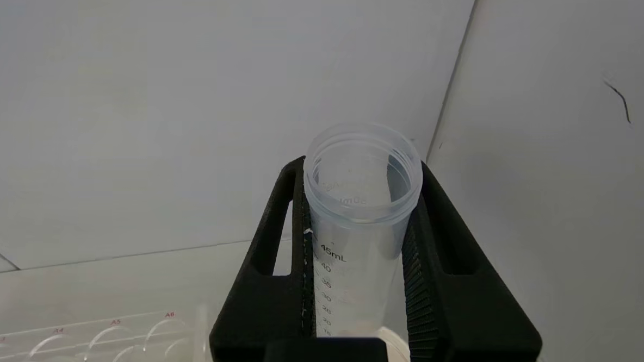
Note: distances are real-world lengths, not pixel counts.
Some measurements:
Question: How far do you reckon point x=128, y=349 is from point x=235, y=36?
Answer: 22.0cm

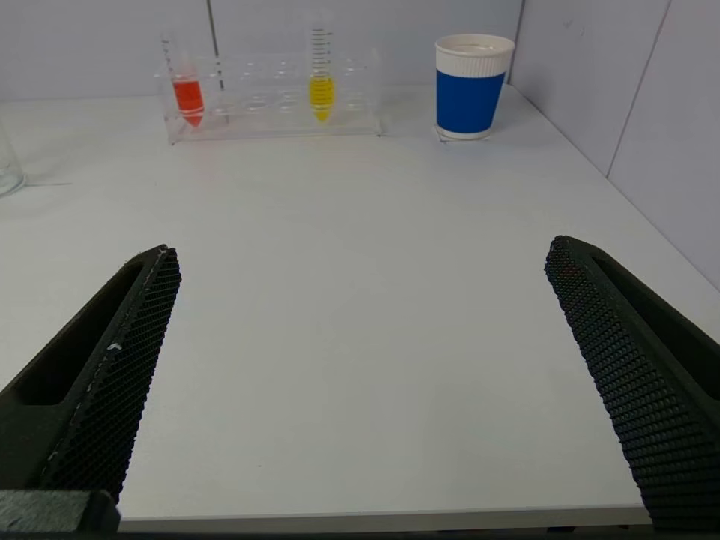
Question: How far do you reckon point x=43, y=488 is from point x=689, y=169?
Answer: 42.0cm

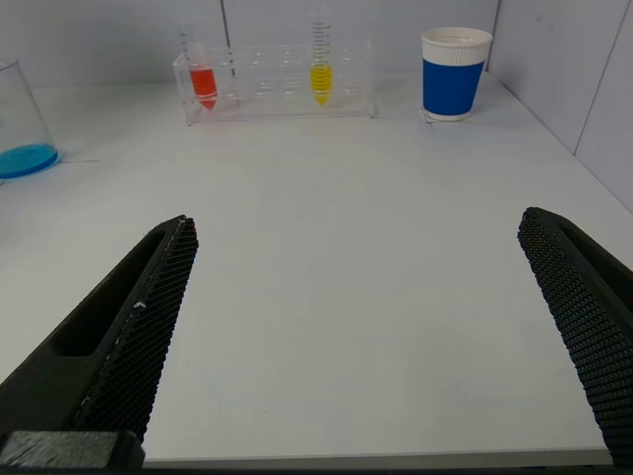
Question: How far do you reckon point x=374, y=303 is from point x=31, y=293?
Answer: 24.7cm

